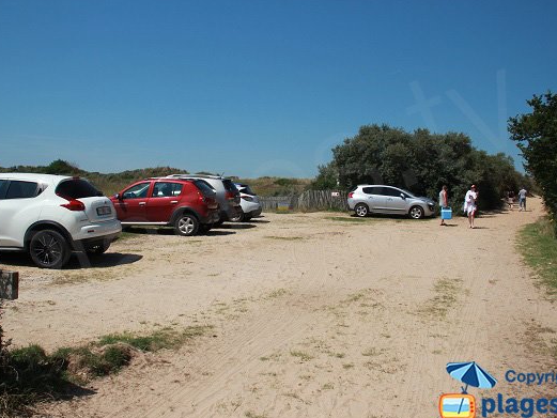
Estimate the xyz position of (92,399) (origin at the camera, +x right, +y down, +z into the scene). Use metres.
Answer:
(-1.59, 1.62, 4.45)

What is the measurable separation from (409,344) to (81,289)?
203 inches

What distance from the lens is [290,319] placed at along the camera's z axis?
7.17 metres

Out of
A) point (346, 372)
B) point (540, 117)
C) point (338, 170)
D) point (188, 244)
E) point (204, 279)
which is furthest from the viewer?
point (338, 170)

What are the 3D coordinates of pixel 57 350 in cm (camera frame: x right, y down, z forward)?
(-224, 143, 528)

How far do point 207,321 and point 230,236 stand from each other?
28.2ft

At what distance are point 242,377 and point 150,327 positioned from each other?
1.84m

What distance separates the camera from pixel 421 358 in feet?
18.6

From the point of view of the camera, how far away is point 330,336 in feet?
20.9

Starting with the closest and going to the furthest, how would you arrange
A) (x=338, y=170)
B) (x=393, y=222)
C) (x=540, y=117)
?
(x=540, y=117) → (x=393, y=222) → (x=338, y=170)

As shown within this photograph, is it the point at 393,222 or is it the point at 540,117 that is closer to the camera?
the point at 540,117

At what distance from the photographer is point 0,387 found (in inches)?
159

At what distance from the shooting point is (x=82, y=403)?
4.35 m

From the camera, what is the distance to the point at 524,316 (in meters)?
7.46

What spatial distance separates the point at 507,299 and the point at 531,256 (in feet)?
17.9

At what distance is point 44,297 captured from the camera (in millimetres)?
7619

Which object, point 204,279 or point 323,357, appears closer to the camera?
point 323,357

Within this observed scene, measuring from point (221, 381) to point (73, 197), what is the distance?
6.35 metres

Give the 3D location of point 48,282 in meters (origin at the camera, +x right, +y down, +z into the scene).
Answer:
(-3.82, 1.23, 8.66)

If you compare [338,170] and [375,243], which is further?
[338,170]

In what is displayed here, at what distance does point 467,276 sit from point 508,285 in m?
1.00

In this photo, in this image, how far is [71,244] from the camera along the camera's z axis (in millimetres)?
9705

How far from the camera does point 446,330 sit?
22.0 feet
